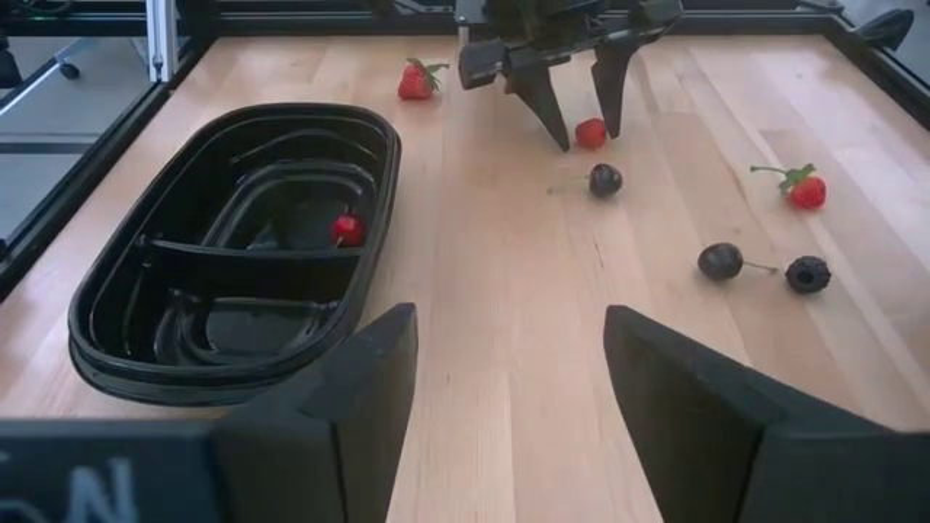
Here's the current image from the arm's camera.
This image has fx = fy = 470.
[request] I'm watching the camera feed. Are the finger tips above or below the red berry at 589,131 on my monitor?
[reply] Below.
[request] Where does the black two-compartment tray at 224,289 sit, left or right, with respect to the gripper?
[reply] left
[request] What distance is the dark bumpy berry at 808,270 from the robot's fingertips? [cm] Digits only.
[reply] 28.0
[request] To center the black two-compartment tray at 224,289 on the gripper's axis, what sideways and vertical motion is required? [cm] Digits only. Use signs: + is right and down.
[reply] [-16.2, 6.3]
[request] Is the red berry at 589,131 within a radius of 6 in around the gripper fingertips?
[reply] No.
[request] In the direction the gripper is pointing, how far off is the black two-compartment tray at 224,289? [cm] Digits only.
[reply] 17.3
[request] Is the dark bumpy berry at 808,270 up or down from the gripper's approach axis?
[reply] down
